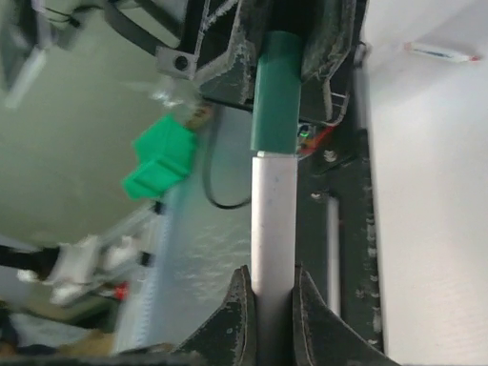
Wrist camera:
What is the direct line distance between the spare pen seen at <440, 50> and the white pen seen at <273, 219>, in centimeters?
Somewhere around 46.6 cm.

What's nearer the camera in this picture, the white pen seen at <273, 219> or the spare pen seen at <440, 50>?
Going with the white pen.

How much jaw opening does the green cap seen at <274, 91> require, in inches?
I'd estimate 0.4 in.

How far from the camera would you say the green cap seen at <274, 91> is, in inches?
Around 3.9 in.

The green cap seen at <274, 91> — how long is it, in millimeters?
around 29 mm

